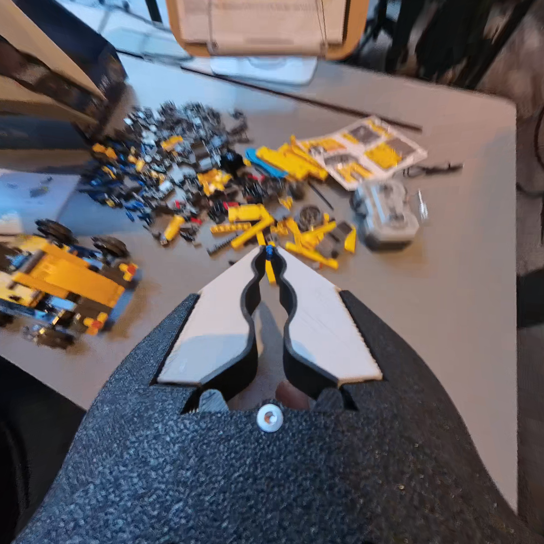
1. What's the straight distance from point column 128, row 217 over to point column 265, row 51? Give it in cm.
It's about 37.9 centimetres.
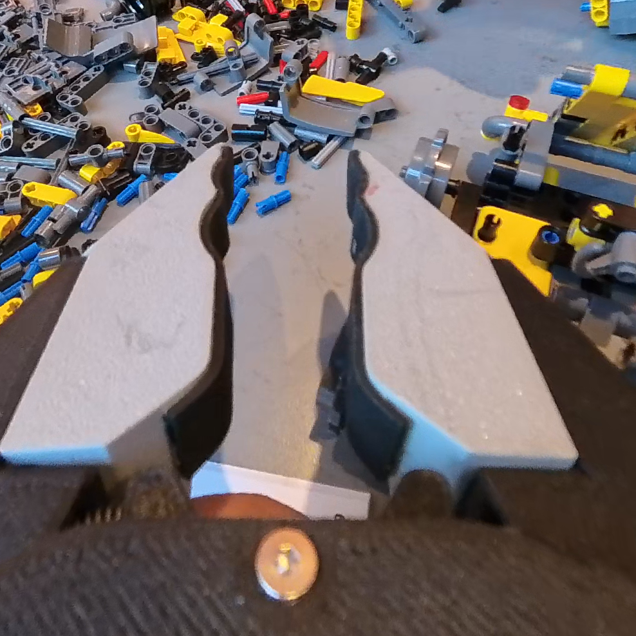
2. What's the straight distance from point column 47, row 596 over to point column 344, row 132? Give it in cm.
It's about 20.4 centimetres.
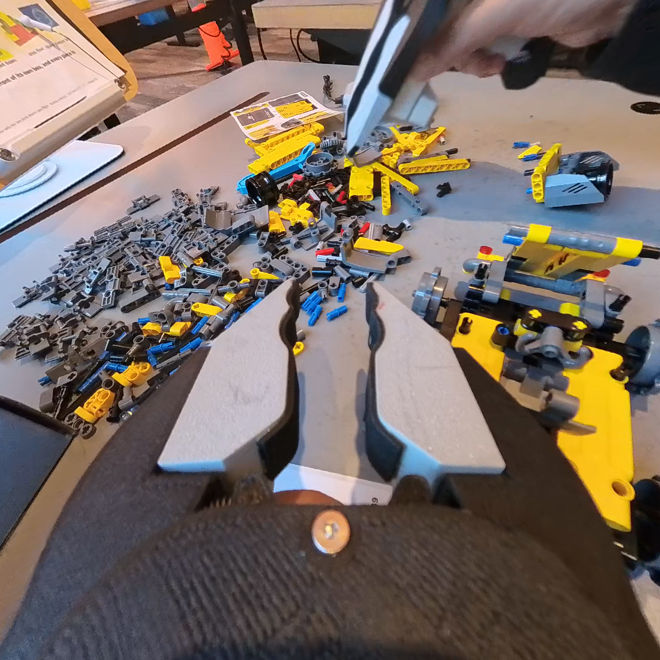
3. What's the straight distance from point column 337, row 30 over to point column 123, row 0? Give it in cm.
It's about 152.4 centimetres.
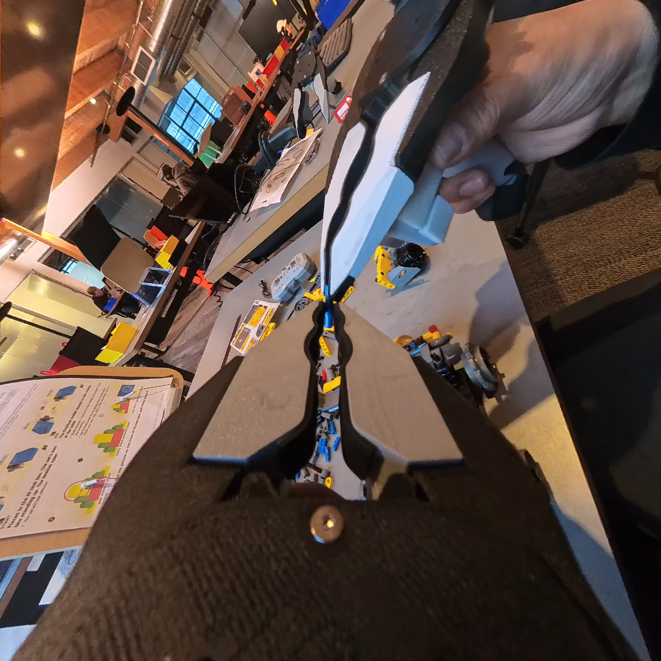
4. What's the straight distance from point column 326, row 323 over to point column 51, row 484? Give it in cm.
It's about 55.1 centimetres.
